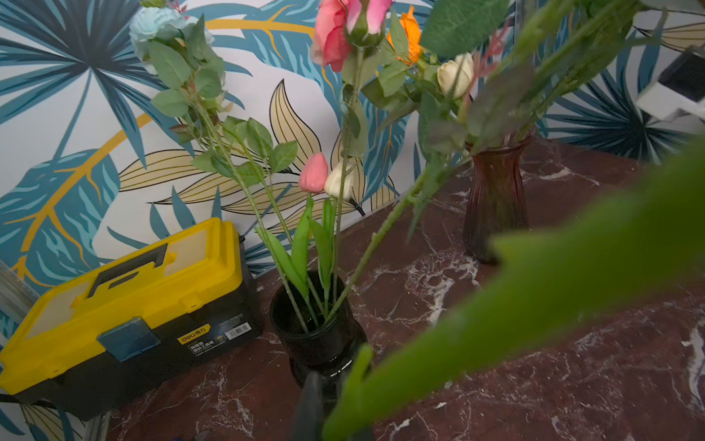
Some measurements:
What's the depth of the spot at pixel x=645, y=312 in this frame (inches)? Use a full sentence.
From where the picture was taken, the spot at pixel x=645, y=312 is about 17.4 inches away.
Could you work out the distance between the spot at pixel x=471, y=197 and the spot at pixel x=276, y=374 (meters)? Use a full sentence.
A string stretched from the spot at pixel x=471, y=197 to the spot at pixel x=276, y=374 would measure 0.425 meters.
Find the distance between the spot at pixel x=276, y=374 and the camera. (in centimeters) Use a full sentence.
In this image, the depth of the spot at pixel x=276, y=374 is roughly 48.7 centimeters.
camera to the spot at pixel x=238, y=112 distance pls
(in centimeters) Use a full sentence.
Along the camera's viewing axis, the spot at pixel x=238, y=112 is 56.3 centimeters out.
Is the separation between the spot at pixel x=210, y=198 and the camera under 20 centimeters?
No
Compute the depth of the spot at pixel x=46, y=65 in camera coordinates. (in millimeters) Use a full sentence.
In this image, the depth of the spot at pixel x=46, y=65 is roughly 408 millimeters.
